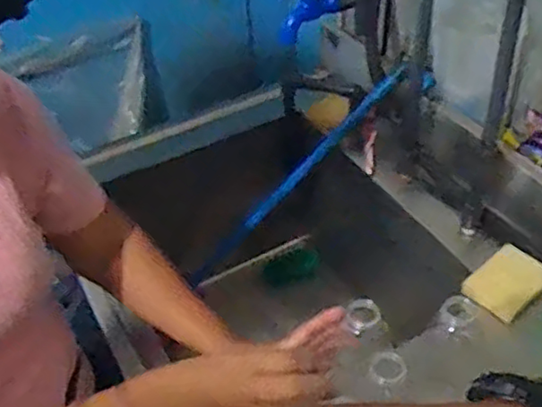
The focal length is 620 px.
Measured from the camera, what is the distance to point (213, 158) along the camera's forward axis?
1.125 meters

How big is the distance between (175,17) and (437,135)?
21.33 inches

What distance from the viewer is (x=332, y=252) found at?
1.438 metres

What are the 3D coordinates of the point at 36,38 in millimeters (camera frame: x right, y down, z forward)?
(-403, -282, 1078)

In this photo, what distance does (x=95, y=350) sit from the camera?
93.9cm

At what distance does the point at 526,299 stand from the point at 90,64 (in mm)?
888

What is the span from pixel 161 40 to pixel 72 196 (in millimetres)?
568

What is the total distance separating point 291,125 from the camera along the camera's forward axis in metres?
1.170

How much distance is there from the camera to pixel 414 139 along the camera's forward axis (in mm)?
999

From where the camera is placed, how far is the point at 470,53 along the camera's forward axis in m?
0.938

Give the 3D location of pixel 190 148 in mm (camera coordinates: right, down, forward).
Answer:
(-141, -97, 1097)

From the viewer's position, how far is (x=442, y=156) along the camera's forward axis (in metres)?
0.996

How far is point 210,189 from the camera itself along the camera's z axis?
1.165m

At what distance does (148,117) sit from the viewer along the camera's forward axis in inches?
49.81

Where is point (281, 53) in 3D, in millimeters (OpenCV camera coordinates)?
(21, -295, 1225)

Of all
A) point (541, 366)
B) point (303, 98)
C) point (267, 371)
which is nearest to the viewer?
point (267, 371)

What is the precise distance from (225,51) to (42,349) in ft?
2.340

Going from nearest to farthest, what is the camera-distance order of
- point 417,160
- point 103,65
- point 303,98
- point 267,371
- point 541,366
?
point 267,371 → point 541,366 → point 417,160 → point 303,98 → point 103,65

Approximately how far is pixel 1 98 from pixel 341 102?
2.097ft

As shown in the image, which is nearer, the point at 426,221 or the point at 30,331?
the point at 30,331

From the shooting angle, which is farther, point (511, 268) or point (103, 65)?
point (103, 65)

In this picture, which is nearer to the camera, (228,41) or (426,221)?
(426,221)

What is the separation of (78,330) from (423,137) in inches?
23.74
